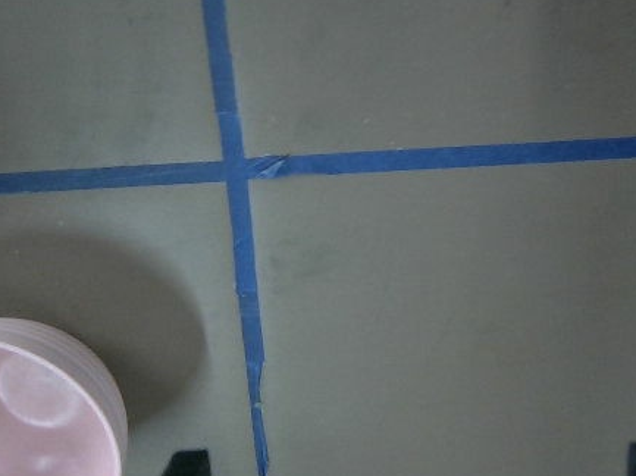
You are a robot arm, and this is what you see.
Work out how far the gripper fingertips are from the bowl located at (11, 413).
~11.1 inches

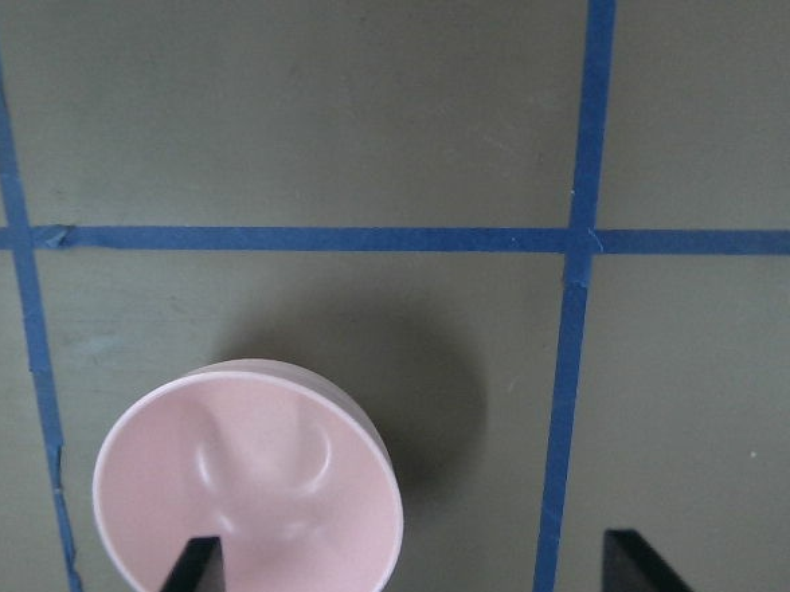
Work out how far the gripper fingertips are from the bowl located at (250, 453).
~5.6 inches

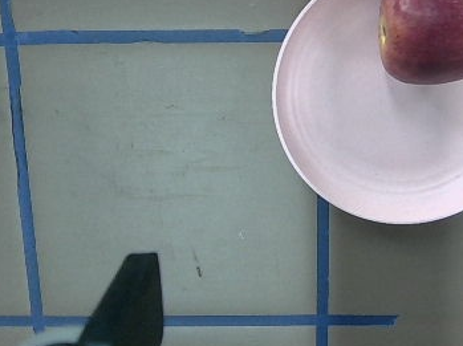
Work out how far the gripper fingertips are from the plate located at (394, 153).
~12.8 inches

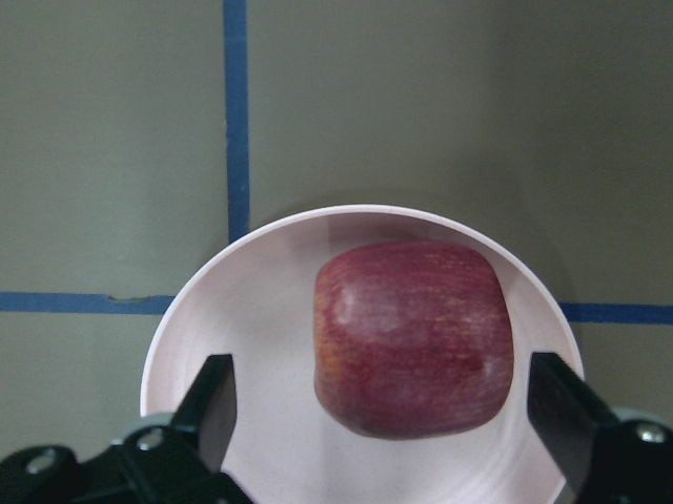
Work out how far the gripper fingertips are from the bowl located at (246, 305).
~3.4 inches

